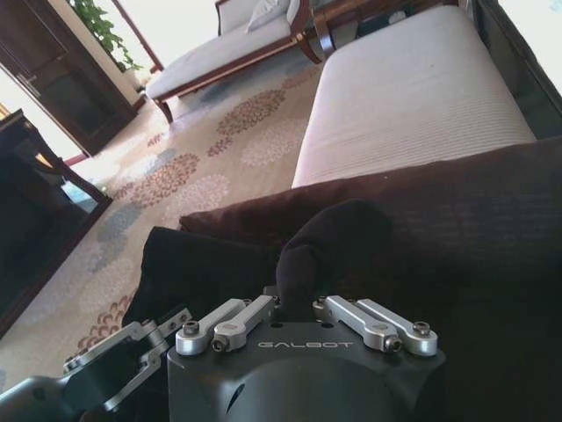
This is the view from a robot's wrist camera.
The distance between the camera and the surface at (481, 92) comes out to 2.4ft.
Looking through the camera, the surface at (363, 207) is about 0.9ft away.
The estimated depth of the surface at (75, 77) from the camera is 12.0ft.
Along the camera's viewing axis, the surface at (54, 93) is 11.3ft out.
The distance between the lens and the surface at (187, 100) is 11.9ft.
